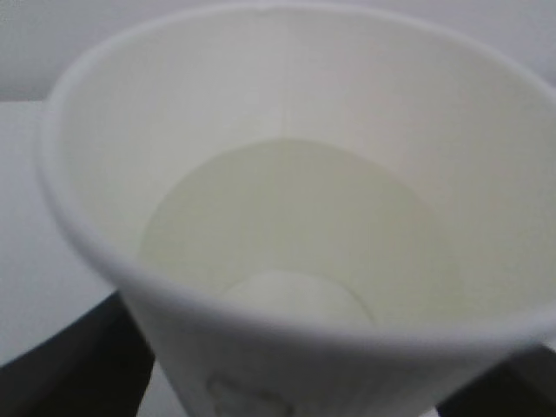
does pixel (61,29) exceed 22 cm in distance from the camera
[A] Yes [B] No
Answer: [A] Yes
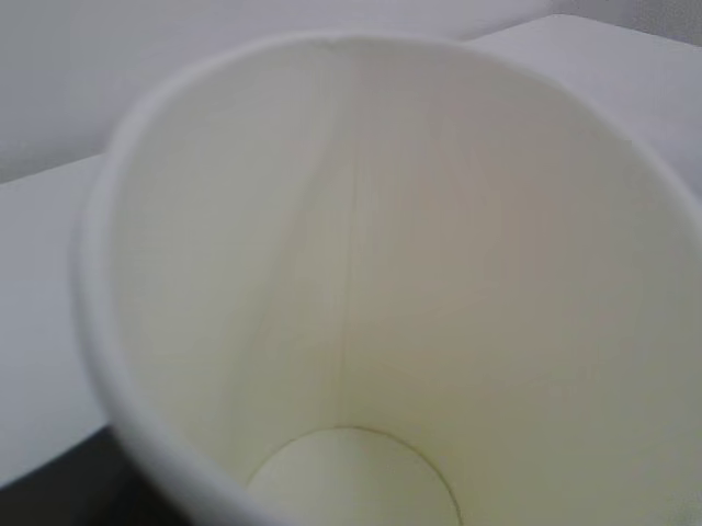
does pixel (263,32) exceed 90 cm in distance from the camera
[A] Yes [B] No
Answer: [B] No
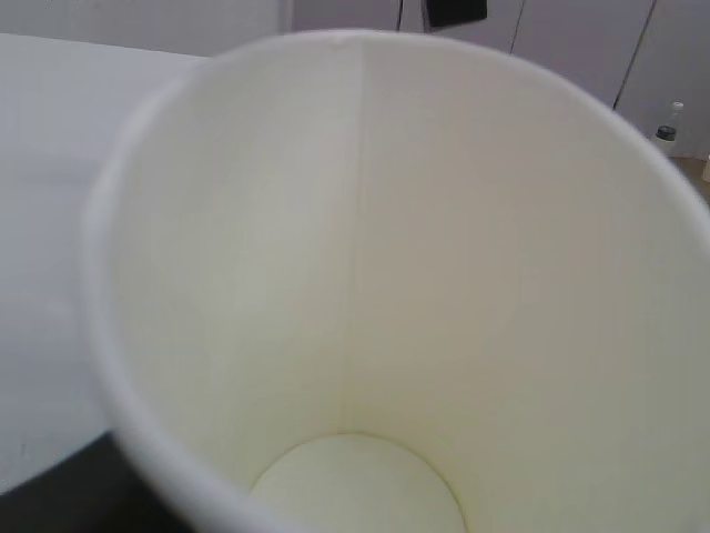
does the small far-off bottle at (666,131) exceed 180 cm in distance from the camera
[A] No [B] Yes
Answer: [A] No
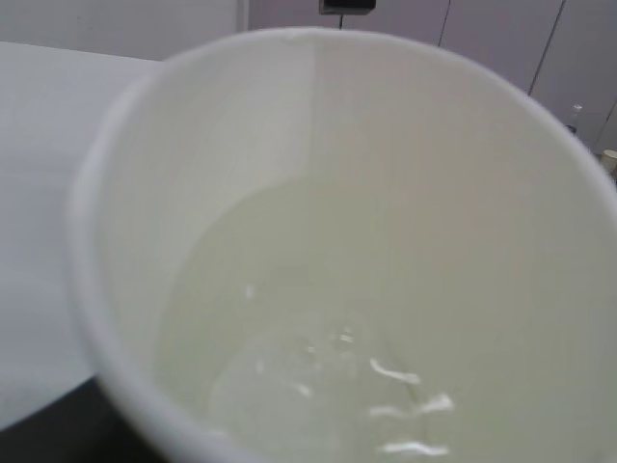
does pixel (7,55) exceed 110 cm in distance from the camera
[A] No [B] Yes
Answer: [A] No
